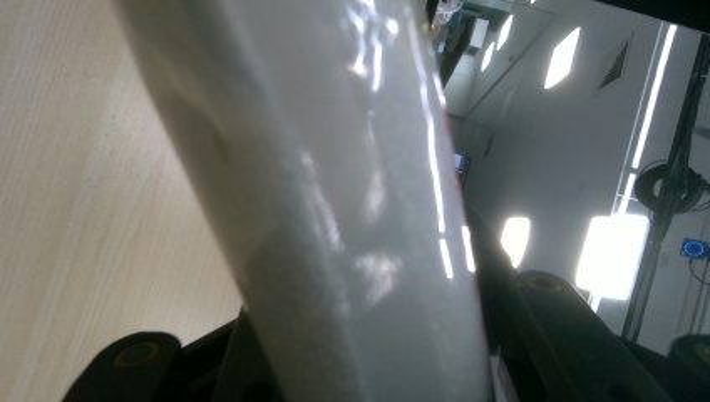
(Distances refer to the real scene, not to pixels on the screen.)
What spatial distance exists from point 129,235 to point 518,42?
171.3 cm

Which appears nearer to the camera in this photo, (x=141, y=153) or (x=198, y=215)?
(x=141, y=153)

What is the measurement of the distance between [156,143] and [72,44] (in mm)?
86

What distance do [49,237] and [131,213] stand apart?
0.190 ft

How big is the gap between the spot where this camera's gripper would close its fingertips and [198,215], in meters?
0.273

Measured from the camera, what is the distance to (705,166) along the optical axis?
779mm

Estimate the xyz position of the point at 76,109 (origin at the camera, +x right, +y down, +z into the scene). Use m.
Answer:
(-0.137, -0.046, 0.179)

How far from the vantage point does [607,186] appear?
3.373 ft

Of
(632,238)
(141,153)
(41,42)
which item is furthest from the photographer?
(632,238)

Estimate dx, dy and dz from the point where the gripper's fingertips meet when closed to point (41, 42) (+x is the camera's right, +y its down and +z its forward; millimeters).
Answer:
(-141, -76, 41)

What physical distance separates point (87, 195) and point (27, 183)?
0.119 ft

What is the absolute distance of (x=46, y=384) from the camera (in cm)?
21.5

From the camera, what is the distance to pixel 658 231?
830mm

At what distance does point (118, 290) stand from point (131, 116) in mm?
124

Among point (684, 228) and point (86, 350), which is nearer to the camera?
point (86, 350)

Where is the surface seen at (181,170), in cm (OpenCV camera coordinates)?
(-13.6, -2.6, 28.7)

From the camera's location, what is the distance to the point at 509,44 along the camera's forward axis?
1554 millimetres

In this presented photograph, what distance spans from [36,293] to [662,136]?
1135mm

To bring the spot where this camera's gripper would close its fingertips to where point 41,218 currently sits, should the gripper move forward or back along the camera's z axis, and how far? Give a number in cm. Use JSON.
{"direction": "forward", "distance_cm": 6.5}

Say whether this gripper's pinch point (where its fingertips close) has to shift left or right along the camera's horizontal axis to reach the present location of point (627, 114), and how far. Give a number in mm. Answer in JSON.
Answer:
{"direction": "right", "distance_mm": 737}

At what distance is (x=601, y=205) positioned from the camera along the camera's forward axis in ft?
3.417

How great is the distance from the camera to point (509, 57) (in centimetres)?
162.6

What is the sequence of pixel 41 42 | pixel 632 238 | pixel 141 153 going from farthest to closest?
pixel 632 238, pixel 141 153, pixel 41 42

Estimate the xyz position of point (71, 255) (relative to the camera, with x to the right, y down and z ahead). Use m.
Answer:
(-0.159, 0.030, 0.203)

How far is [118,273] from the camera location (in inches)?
9.78

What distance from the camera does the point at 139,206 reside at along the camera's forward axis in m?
0.248
